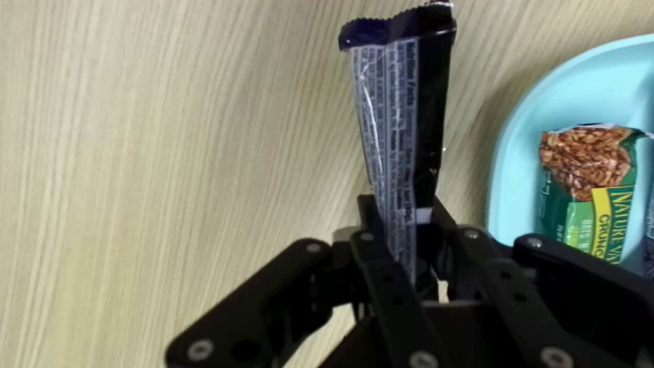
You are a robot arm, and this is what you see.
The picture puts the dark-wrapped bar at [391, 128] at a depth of thirteen centimetres.
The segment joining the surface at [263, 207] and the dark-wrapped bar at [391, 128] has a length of thirteen centimetres.
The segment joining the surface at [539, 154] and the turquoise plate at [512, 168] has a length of two centimetres.
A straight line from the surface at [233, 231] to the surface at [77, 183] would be ten centimetres long.
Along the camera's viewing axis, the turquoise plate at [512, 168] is twenty-two centimetres out.
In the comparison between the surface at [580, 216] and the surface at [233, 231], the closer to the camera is the surface at [580, 216].
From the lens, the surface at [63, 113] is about twenty-three centimetres away.
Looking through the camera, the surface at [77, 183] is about twenty-four centimetres away.
